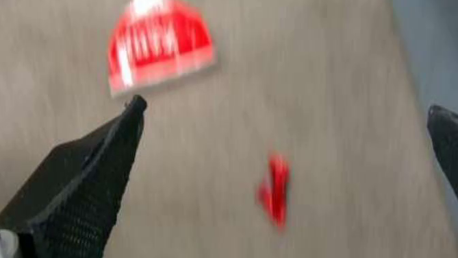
[INFO] depth at the small red scrap: 40.3 centimeters
[INFO] the small red scrap width estimate: 3.6 centimeters
